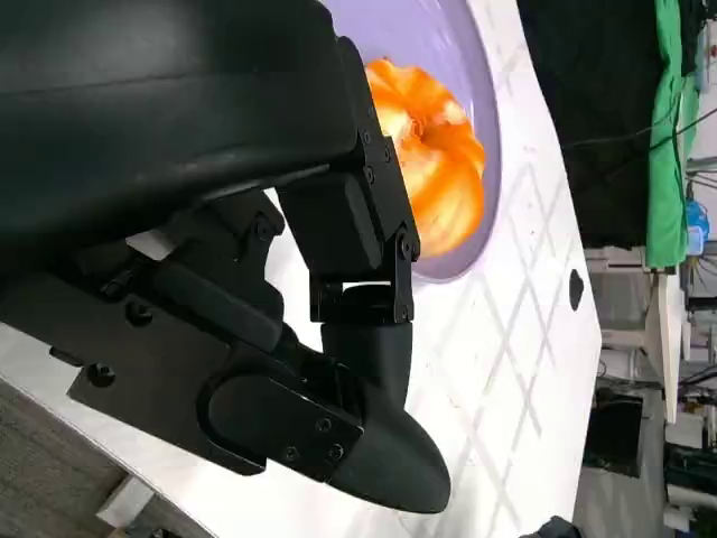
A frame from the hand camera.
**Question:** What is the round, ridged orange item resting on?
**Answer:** It is resting on a light purple plate.

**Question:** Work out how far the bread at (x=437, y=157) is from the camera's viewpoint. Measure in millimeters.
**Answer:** Seen from the camera, the bread at (x=437, y=157) lies at a depth of 233 mm.

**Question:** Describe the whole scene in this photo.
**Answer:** A black robotic gripper reaches over a white table, partly covering a purple plate that holds a shiny, ridged orange item. Beyond the table is a cluttered room with a large black area, a hanging green cloth and assorted equipment. The photo appears turned on its side.

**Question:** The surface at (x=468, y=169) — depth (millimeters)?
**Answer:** As far as I can tell, the surface at (x=468, y=169) is 243 mm from the camera.

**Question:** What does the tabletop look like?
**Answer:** It is a white surface with faint grey crisscrossing lines on it.

